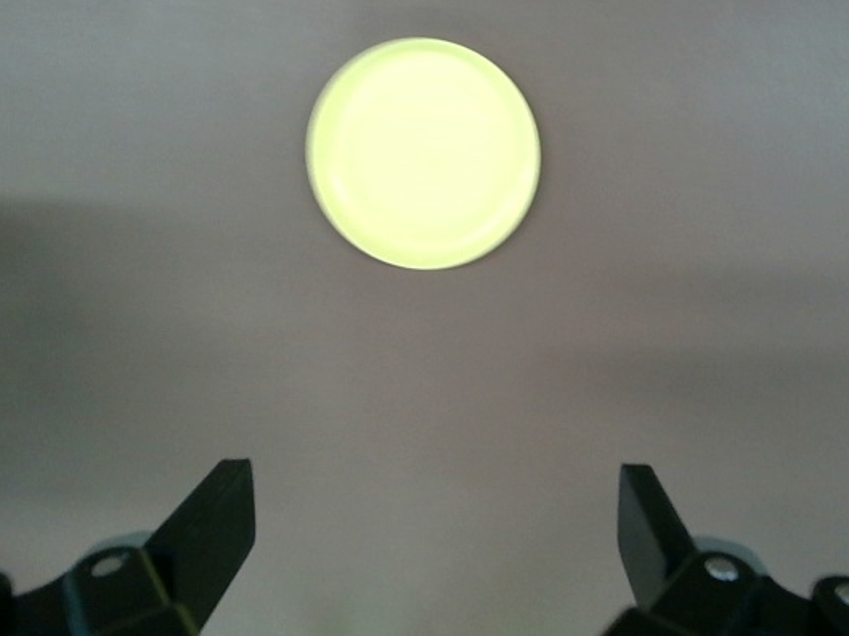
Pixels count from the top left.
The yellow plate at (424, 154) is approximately 191 mm in width.
